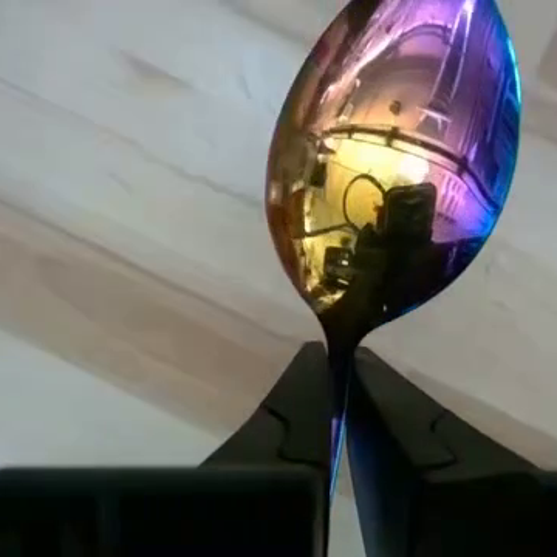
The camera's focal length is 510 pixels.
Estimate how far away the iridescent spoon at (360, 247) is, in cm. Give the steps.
Actual size ≈ 3.8 cm
Edge pixels: (276, 247), (480, 247)
Size in the image = 480 - 276 = 204 px
Depth = focal length * actual size / size in the image = 510 * 3.8 / 204 = 9.5 cm
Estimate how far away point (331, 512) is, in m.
0.149
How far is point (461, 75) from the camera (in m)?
0.087
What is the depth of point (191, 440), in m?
0.149
